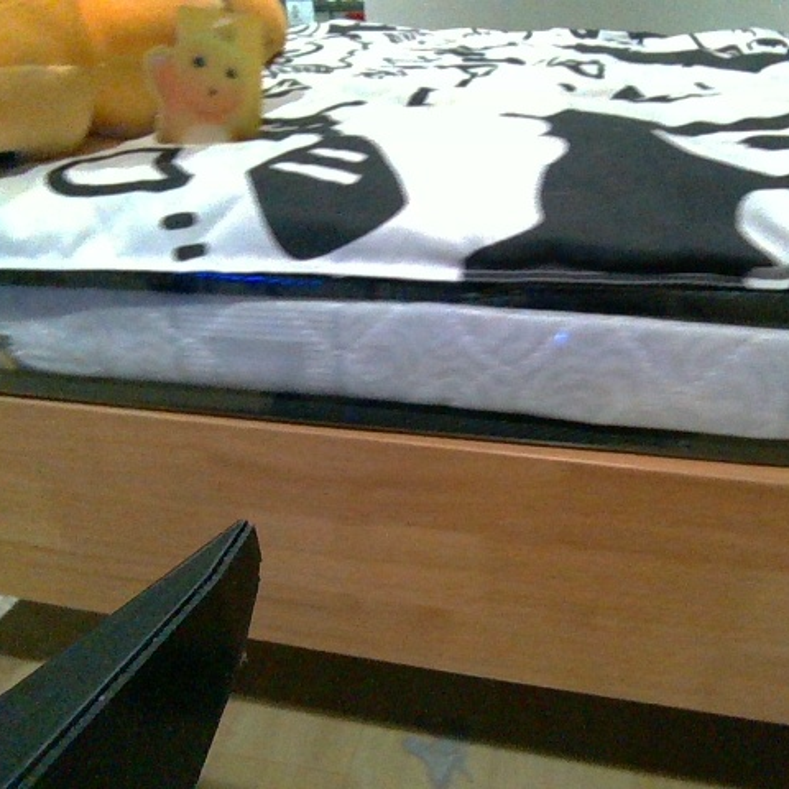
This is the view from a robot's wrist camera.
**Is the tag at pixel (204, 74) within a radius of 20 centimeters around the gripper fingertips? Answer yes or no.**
no

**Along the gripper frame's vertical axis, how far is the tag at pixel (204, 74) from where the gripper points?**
4.9 centimeters up

